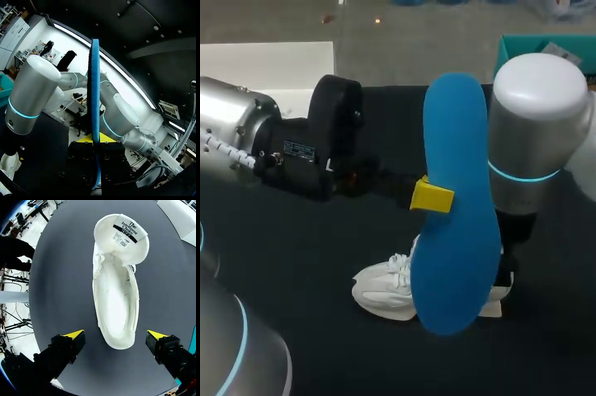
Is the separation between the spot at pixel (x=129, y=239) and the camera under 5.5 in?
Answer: Yes.
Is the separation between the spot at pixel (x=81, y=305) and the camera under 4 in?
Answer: No.
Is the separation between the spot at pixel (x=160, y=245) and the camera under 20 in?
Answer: Yes.
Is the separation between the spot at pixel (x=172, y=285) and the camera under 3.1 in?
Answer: No.
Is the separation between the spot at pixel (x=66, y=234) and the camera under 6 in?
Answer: No.
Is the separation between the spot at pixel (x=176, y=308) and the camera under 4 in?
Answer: No.
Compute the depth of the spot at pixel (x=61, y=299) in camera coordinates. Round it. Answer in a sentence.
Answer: The spot at pixel (x=61, y=299) has a depth from the camera of 10 in.
